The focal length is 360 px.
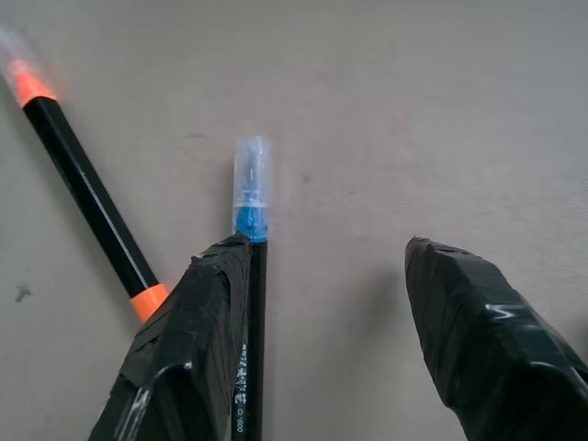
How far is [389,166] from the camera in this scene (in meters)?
0.11

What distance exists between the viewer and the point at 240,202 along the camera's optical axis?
0.12 m

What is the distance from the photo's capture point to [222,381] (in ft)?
0.23

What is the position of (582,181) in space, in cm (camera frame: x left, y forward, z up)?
(-8.2, 10.0, 1.1)

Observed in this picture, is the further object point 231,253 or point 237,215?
point 237,215

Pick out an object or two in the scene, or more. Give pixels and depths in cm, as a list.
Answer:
- blue pen (258, 278): 11.3 cm

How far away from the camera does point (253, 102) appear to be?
11.7 centimetres

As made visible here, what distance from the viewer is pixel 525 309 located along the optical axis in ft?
0.20

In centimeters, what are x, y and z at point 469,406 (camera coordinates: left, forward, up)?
(-3.3, 6.6, -3.4)

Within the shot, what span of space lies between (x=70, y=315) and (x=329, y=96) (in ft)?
0.39

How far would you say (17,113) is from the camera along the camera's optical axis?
5.16 inches

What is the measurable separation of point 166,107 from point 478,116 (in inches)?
3.86

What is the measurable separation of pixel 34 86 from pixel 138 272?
0.244ft

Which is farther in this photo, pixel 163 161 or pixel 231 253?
pixel 163 161

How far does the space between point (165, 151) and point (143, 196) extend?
0.02m

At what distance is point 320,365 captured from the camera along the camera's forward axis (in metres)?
0.11

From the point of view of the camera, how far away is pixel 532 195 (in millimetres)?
102
